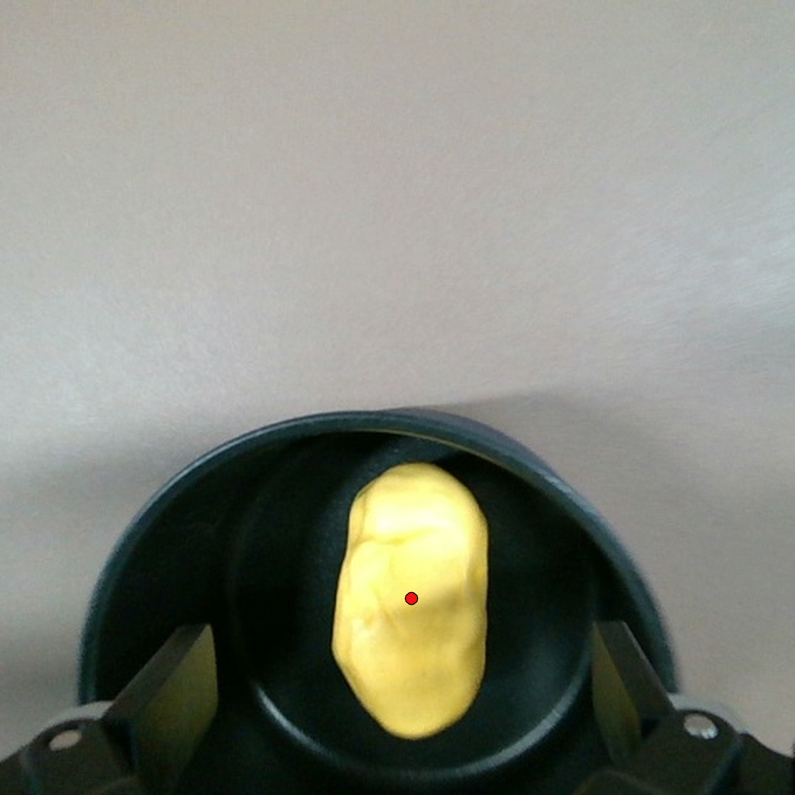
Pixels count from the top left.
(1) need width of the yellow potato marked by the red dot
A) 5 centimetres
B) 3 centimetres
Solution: A
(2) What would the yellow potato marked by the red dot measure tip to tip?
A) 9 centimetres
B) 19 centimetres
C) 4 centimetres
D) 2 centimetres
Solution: A
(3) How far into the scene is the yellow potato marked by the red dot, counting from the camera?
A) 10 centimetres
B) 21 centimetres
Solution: B
